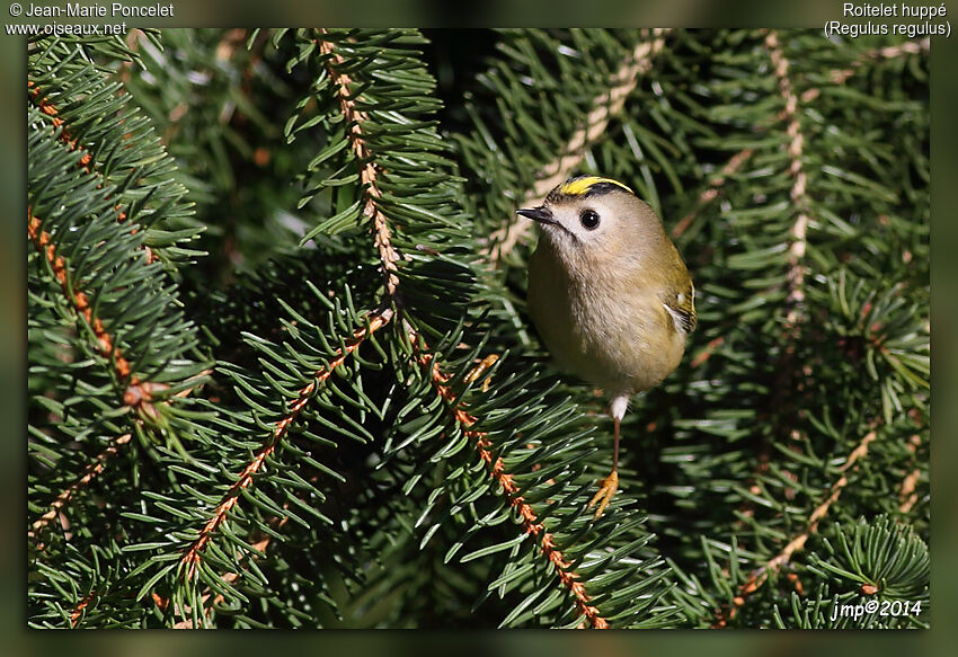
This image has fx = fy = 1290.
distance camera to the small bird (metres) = 0.319
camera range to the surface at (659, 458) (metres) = 0.299
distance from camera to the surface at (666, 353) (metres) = 0.310
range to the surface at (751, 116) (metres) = 0.305
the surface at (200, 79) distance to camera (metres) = 0.308
